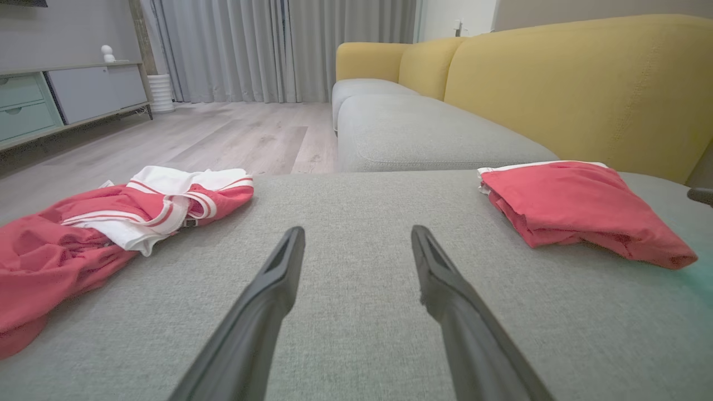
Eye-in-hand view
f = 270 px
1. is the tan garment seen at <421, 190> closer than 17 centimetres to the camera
Not in this picture.
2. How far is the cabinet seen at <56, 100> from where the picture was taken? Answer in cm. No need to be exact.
155 centimetres.
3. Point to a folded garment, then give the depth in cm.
<574, 209>, 25 centimetres
